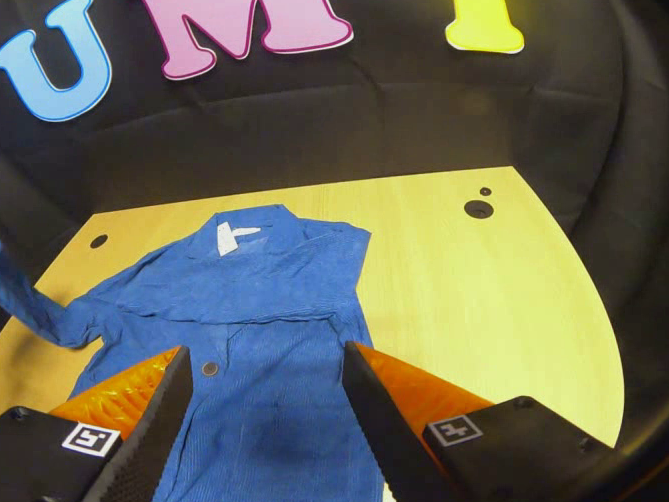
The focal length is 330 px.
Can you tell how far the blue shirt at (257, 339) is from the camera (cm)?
Around 37.7cm
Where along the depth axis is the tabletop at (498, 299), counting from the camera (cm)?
Around 38.6cm
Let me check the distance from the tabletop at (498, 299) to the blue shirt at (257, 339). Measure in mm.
Around 319mm
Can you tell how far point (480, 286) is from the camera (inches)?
Around 16.1in
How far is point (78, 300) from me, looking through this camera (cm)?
Around 44.9cm
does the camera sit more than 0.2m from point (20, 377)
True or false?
True
